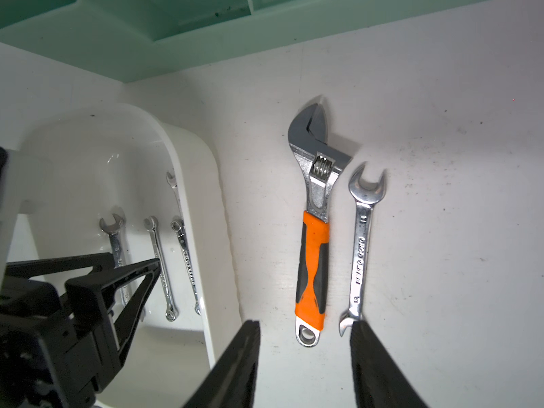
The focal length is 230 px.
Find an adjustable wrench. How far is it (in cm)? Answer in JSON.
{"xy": [322, 162], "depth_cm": 18.3}
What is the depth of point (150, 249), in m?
0.246
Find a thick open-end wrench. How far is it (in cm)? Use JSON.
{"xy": [177, 225], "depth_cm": 23.3}
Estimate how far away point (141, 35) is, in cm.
15.8
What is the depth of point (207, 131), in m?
0.211
